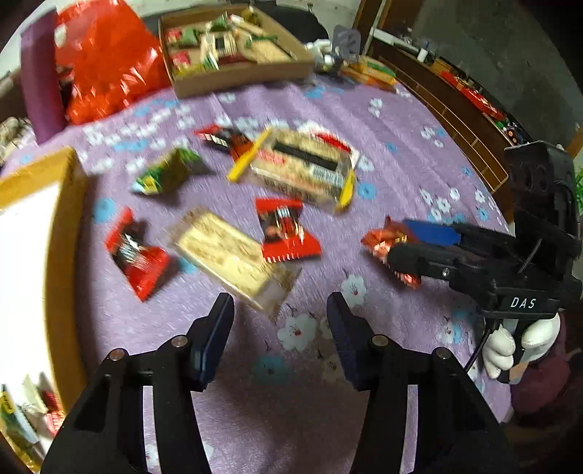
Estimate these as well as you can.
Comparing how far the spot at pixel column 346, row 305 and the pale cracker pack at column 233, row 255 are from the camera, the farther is the pale cracker pack at column 233, row 255.
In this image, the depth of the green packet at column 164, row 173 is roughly 143 millimetres.
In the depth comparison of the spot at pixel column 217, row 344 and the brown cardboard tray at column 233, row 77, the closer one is the spot at pixel column 217, row 344.
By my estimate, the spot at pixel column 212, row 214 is 154 millimetres from the camera.
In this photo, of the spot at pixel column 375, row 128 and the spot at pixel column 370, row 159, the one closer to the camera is the spot at pixel column 370, row 159.
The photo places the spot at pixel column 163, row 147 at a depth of 186 millimetres.
